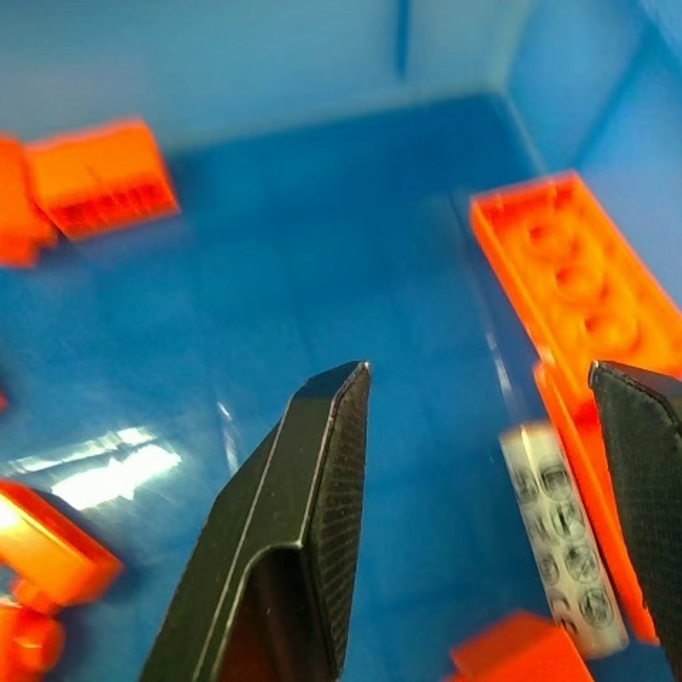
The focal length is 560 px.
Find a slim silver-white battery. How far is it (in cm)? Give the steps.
Pixel: (570, 564)
Opposite edges: (534, 550), (592, 531)
Size in pixels = √((592 - 534)² + (550 - 531)²) = 61 px
True size ≈ 1.4 cm
Depth = focal length · true size / size in pixels = 560 · 1.4 / 61 = 12.9 cm
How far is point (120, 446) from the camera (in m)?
0.14
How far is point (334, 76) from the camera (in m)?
0.17
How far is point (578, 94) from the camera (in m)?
0.15
